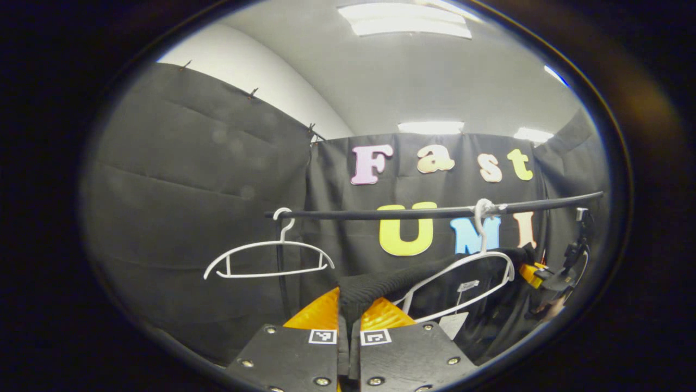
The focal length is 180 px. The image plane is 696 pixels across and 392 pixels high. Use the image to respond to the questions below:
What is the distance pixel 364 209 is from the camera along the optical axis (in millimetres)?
1014

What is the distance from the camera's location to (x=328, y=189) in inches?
44.95

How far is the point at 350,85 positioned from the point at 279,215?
2737mm

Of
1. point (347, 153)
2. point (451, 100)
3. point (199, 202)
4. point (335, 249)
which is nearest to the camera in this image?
point (199, 202)

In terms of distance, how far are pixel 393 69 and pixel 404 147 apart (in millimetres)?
1781

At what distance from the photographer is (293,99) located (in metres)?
1.818

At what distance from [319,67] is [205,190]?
2.503 metres

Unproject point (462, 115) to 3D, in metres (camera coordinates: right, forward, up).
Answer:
(1.961, 2.148, 1.599)

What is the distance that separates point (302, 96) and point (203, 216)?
2.205 metres

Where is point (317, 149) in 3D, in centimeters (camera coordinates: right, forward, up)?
(-22.8, 129.2, 42.9)

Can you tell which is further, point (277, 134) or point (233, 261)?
point (277, 134)

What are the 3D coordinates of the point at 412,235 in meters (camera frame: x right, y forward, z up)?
(0.333, 0.823, -0.217)

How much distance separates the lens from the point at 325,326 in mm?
70

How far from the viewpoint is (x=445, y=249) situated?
0.742 metres

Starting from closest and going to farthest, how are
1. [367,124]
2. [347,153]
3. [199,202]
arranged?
1. [199,202]
2. [347,153]
3. [367,124]

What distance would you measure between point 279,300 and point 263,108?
142.0cm

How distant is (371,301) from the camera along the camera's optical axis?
0.328 feet

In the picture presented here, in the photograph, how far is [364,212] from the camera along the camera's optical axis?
11.92 inches

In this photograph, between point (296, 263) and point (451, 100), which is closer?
point (296, 263)

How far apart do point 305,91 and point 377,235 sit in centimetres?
244.3

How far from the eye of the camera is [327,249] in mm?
949

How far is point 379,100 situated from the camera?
8.015ft

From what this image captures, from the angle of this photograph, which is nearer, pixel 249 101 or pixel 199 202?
pixel 199 202
